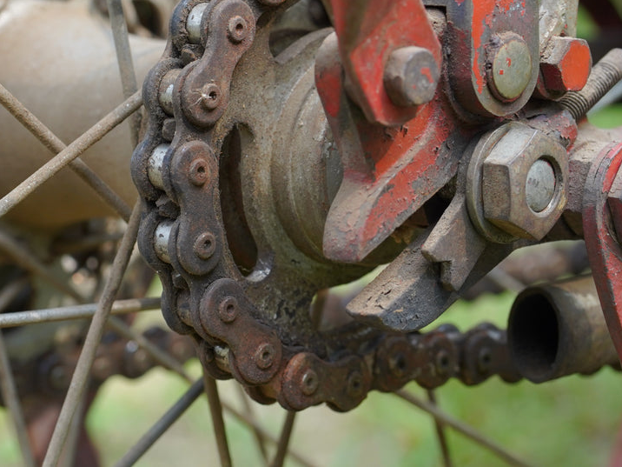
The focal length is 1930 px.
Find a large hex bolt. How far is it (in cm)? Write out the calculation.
Position in the image: (519, 184)
Opposite edges: (503, 240), (535, 130)
Span in pixels = sqrt((535 - 503)^2 + (240 - 130)^2) = 115 px
True span ≈ 1.9 cm
Depth = focal length * true span / span in pixels = 1930 * 1.9 / 115 = 31.9 cm
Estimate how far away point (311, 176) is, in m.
0.332
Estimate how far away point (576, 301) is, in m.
0.349
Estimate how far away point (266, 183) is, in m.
0.342
